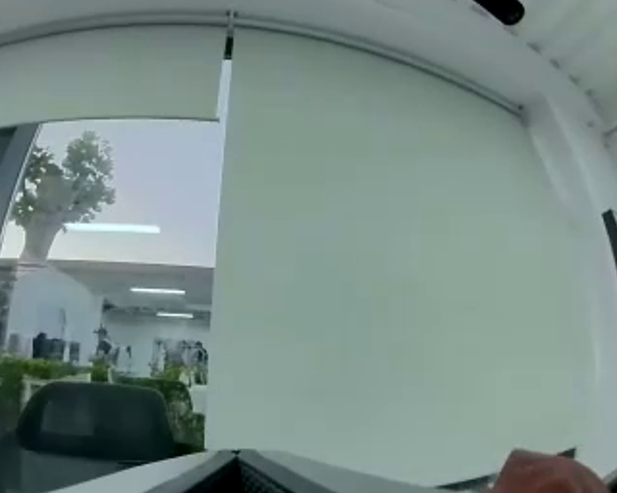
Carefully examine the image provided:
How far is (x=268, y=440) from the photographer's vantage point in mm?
636

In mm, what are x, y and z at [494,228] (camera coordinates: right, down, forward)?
(771, -99, 1192)

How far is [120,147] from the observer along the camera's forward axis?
37.35 inches

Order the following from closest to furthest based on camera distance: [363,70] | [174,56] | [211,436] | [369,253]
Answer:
[211,436]
[369,253]
[174,56]
[363,70]

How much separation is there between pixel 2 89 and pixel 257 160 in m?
1.21

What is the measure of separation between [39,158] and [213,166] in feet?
2.35

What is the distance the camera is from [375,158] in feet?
3.64

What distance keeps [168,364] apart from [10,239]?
0.78 metres

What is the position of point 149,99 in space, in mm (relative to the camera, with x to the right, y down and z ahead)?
(-554, -581, 966)

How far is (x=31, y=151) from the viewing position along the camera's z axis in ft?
2.82

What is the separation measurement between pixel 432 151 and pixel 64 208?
1448 millimetres

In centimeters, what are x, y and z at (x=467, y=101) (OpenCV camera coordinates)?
(87.0, -79.7, 153.7)

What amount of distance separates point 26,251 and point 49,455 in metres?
0.75

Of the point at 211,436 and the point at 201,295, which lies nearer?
the point at 211,436

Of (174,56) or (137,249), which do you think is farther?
(174,56)

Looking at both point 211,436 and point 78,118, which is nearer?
point 211,436

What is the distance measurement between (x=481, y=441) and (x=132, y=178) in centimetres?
152.0

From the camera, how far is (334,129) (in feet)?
3.64

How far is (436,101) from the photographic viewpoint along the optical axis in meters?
1.42

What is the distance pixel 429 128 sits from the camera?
4.266 ft

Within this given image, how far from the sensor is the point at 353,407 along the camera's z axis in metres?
0.74

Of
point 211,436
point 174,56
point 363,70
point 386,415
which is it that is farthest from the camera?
point 363,70

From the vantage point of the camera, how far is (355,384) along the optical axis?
2.507 feet
